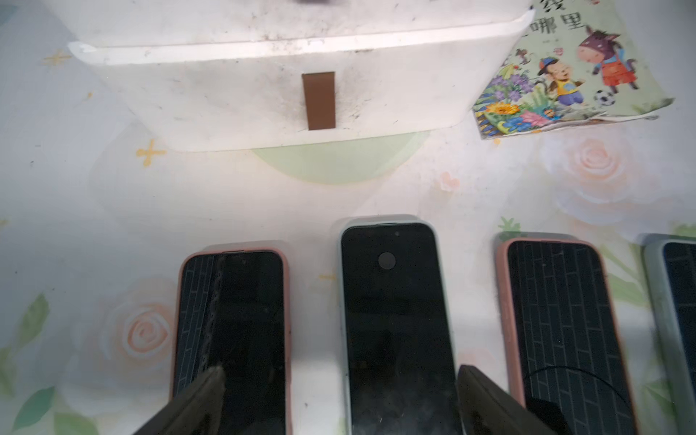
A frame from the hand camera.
Do we move right or left to line up with the pink phone at (x=566, y=373)? Right!
Say the depth of the pink-cased phone at (x=257, y=248). Measure in centimeters. 17.5 cm from the camera.
For the hand to aim right at the pink phone at (x=566, y=373), up or down according to its camera? Looks like down.
Is the closest approach of the TCP's axis to the pink-cased phone at (x=257, y=248) within 3 cm? Return a boolean. false
Along the approach vector, what's the offset from the TCP to the pink phone at (x=566, y=373) (centimeters)? Roughly 4.3 cm ahead of the tips.
